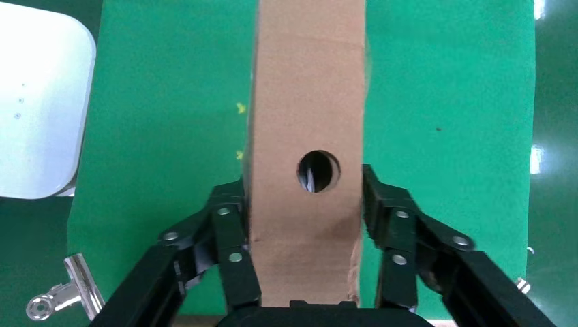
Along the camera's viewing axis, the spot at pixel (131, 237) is thirty-six centimetres out.
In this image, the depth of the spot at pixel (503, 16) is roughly forty-three centimetres.
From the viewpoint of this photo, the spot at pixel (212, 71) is thirty-eight centimetres away.
